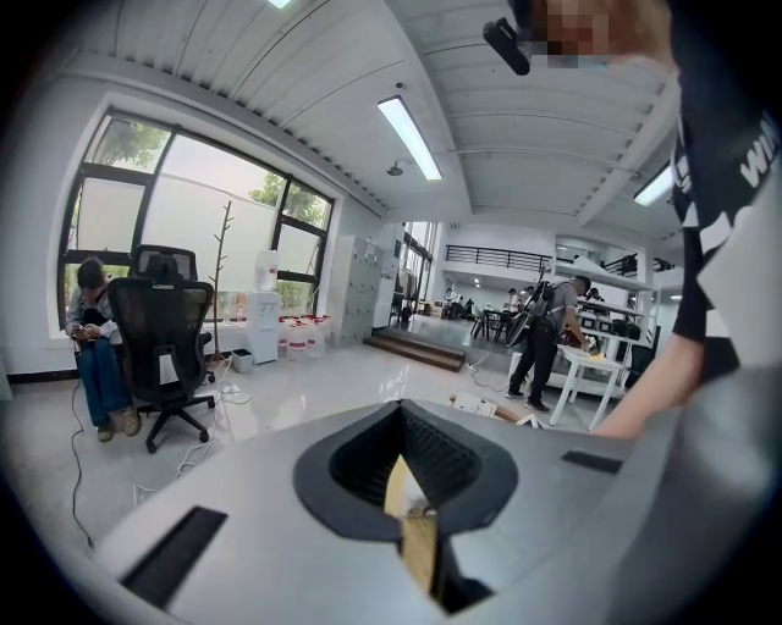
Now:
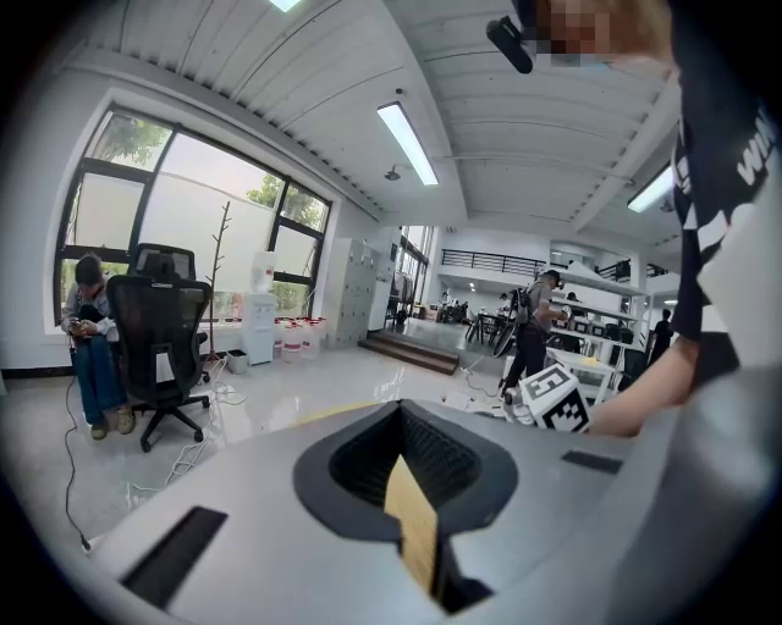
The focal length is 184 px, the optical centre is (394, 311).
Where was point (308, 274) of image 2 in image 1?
[312, 272]
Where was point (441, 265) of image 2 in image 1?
[445, 261]
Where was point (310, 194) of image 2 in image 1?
[313, 192]
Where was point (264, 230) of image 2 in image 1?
[267, 229]
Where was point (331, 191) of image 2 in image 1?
[334, 188]
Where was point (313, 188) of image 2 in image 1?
[315, 186]
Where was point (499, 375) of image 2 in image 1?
[505, 372]
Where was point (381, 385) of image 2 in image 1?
[386, 382]
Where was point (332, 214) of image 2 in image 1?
[335, 211]
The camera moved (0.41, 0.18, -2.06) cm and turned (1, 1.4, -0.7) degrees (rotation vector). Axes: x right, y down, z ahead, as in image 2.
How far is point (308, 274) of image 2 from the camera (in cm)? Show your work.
Match in image 1: (312, 272)
Lens distortion: small
With the camera's turn undone = (312, 272) rotated by (-1, -1.4, 0.7) degrees = (307, 274)
Parallax in x = 307 − 308 = -1 px, too small to triangulate
Estimated depth ≈ 310.8 cm
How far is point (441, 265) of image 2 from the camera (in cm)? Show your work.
Match in image 1: (445, 261)
Lens distortion: small
With the camera's turn undone = (445, 261) rotated by (-1, -1.4, 0.7) degrees = (441, 265)
Parallax in x = 441 − 441 = 0 px, too small to triangulate
Estimated depth ≈ 525.6 cm
